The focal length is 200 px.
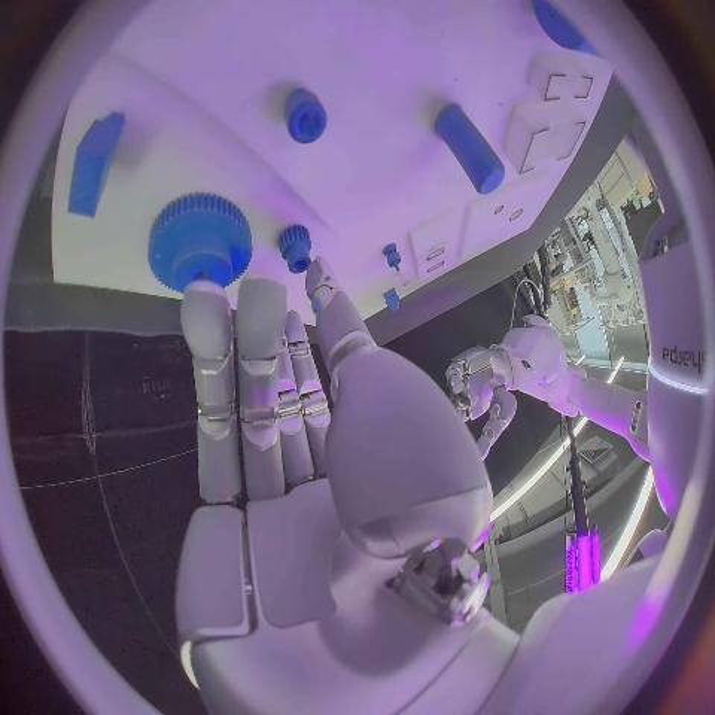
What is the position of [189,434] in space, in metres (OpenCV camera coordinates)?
(-0.516, 0.199, 0.503)

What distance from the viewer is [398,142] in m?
0.080

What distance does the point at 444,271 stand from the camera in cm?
29.2

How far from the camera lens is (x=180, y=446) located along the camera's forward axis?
463 mm

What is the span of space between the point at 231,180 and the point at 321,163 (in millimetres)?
44

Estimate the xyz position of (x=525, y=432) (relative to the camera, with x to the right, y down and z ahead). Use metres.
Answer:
(1.211, 0.424, 1.045)

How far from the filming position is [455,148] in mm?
66

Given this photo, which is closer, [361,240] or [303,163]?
[303,163]

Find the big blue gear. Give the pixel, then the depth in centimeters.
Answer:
(198, 240), 7.5 centimeters

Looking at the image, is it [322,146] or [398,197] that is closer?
[322,146]

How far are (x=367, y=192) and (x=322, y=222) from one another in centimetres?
3.5

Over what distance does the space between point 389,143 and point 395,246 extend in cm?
10.6

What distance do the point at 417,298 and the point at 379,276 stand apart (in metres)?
0.180

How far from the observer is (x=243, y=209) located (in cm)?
8.9

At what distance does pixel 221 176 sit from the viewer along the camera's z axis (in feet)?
0.219

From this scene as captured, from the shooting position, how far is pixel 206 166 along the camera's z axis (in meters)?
0.059

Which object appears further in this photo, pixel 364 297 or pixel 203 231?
pixel 364 297

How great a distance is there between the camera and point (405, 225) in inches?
6.34
